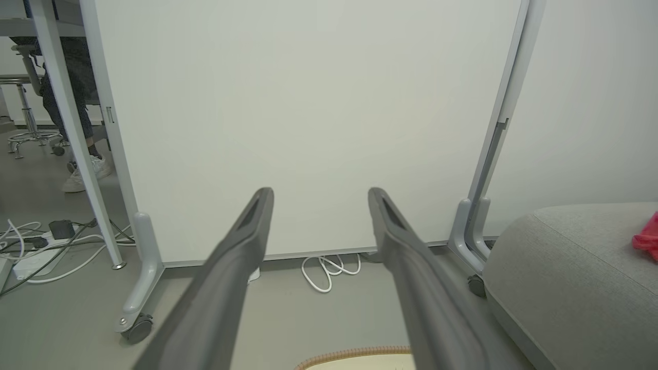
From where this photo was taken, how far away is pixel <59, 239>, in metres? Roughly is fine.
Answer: Approx. 0.85 metres
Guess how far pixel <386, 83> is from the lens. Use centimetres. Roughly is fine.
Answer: Approx. 62 centimetres
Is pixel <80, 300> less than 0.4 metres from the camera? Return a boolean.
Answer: False
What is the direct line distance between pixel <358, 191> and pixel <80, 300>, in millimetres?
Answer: Approx. 827 millimetres
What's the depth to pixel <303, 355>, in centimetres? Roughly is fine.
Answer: Approx. 57 centimetres
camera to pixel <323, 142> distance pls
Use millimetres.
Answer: Approx. 652 millimetres
